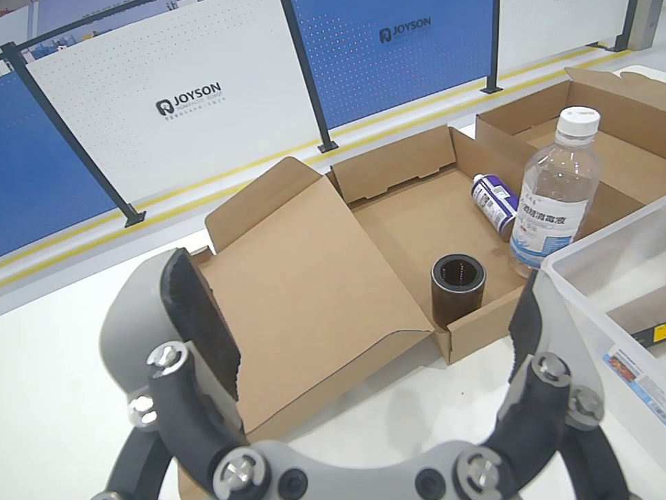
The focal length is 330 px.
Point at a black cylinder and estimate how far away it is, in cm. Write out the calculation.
Location: (458, 275)
Edges: (431, 291), (483, 289)
Span in the image = sqrt((483 - 431)**2 + (291 - 289)**2) = 52 px
Real span ~ 4.7 cm
Depth = focal length * real span / span in the image = 330 * 4.7 / 52 = 29.8 cm
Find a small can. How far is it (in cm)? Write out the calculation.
Location: (491, 194)
Edges: (483, 213), (512, 192)
Span in the image = sqrt((512 - 483)**2 + (213 - 192)**2) = 36 px
Real span ~ 4.4 cm
Depth = focal length * real span / span in the image = 330 * 4.4 / 36 = 40.3 cm
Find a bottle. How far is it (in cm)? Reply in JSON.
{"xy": [561, 179], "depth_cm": 28.1}
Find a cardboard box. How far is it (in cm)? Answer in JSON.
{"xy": [661, 134], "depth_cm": 47.0}
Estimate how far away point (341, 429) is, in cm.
30.1
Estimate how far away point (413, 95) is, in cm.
254.8
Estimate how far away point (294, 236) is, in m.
0.436
